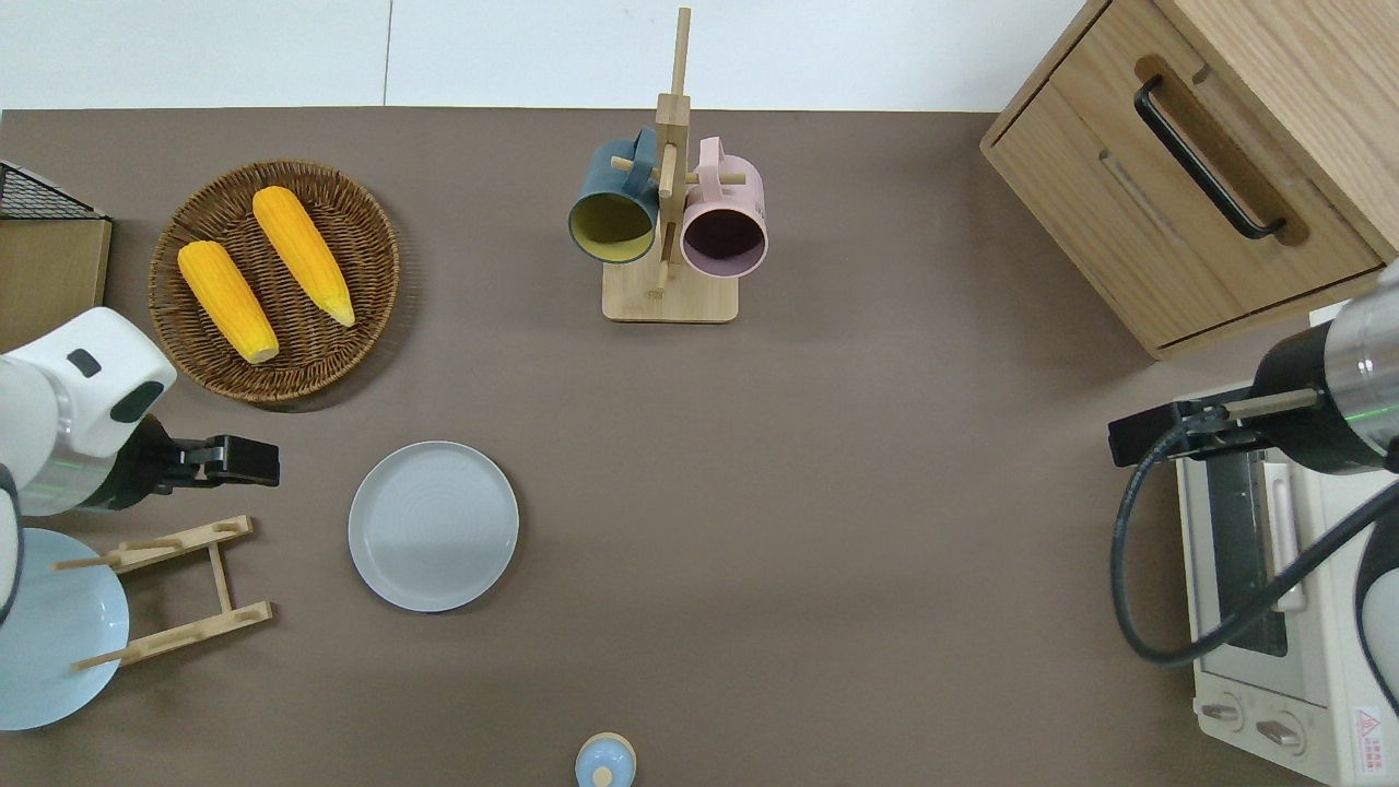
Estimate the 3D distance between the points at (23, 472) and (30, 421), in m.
0.028
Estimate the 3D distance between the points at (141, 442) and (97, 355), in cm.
7.1
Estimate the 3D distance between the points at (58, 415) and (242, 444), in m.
0.133
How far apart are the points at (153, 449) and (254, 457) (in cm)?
6.7
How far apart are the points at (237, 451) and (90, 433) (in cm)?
11.3
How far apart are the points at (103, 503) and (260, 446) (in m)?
0.104
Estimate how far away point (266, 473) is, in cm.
57.7
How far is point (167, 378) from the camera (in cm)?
47.0
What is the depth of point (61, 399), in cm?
43.3
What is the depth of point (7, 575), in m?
0.374
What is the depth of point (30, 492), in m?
0.424
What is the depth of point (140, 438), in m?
0.498
